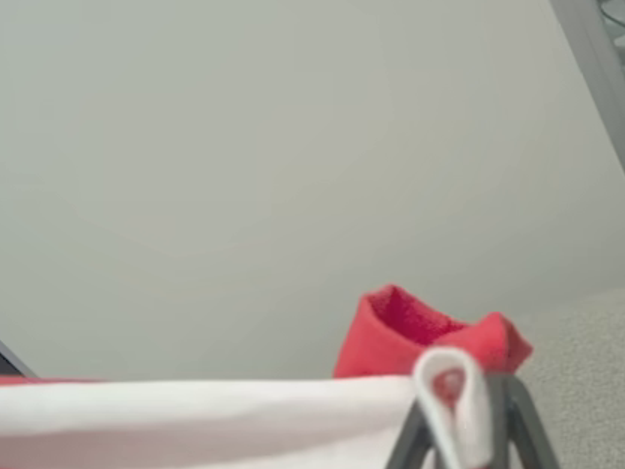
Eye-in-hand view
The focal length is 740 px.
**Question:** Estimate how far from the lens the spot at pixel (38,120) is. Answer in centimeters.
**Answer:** 95.4 centimeters.

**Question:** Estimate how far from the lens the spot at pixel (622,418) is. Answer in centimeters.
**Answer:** 34.2 centimeters.

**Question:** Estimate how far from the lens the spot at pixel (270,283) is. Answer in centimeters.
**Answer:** 94.1 centimeters.

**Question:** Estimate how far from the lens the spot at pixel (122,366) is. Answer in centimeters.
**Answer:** 112.4 centimeters.

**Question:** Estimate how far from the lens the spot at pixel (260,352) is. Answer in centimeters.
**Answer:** 100.6 centimeters.

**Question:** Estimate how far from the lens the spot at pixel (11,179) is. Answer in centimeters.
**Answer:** 102.0 centimeters.

